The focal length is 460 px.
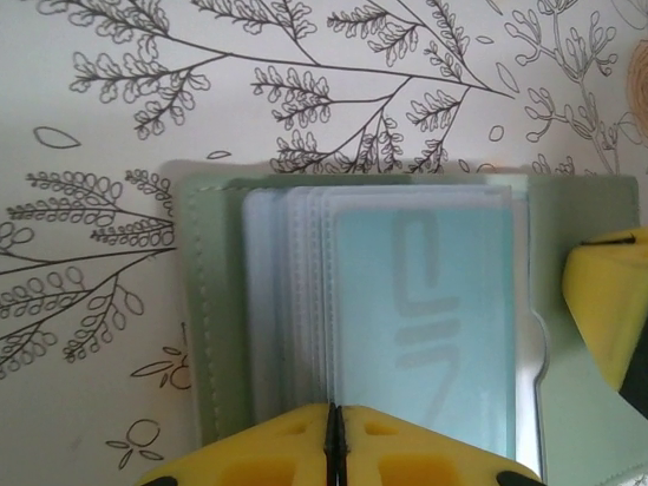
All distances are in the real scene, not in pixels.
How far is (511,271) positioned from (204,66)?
0.091 m

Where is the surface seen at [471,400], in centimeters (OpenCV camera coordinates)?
(3.7, 4.0, 11.4)

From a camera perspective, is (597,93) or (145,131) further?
(597,93)

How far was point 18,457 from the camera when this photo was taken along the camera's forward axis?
0.080 m

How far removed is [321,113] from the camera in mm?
107

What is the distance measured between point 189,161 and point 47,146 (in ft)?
0.081

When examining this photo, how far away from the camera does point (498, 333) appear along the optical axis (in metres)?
0.119

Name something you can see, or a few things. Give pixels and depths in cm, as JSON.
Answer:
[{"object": "thin teal-green rectangular credit card", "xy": [442, 316], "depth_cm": 10.9}]

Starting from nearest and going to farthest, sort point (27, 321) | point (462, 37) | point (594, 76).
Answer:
point (27, 321) → point (462, 37) → point (594, 76)

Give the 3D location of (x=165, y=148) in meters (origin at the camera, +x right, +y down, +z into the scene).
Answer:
(-0.031, -0.019, 0.091)

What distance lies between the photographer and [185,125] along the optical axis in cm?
9.3

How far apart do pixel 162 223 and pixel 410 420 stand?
70 millimetres

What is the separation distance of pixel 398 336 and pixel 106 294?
0.061m

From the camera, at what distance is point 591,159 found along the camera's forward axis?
155 mm

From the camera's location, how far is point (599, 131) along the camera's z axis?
0.157 m

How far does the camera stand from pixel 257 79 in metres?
0.100

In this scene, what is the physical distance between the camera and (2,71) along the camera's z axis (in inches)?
3.10

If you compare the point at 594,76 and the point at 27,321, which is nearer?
the point at 27,321
